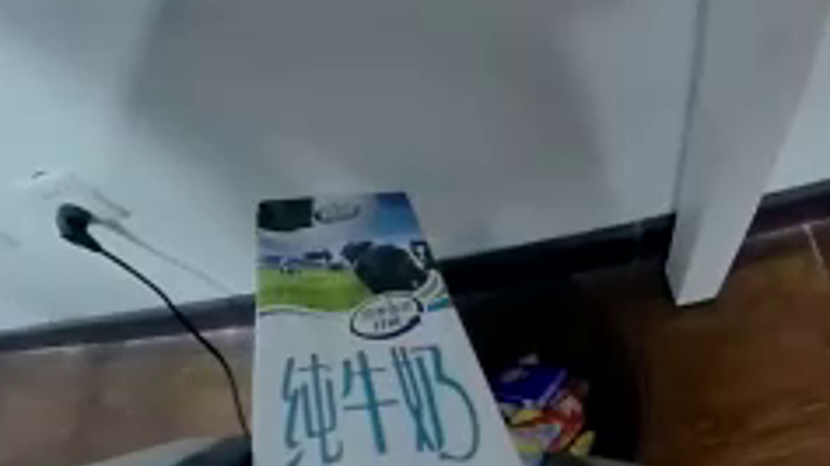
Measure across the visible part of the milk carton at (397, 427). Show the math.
Actual size ≈ 4.8 cm
Endpoints: (253, 427), (502, 427)
Size in the image = 502 - 253 = 249 px
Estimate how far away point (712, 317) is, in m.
0.588
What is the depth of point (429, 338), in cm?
11.2
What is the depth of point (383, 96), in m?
0.395
